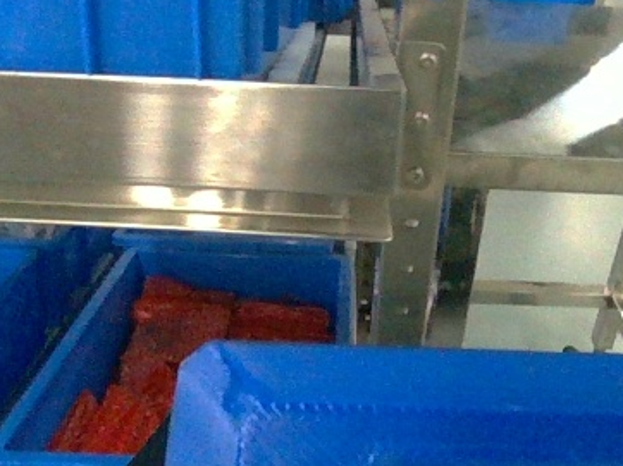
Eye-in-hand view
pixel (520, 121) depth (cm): 73
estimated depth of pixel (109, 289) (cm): 98
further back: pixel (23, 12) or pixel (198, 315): pixel (198, 315)
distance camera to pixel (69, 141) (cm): 42
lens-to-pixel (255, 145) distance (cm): 42
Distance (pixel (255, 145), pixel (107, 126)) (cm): 9
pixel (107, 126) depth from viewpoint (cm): 42
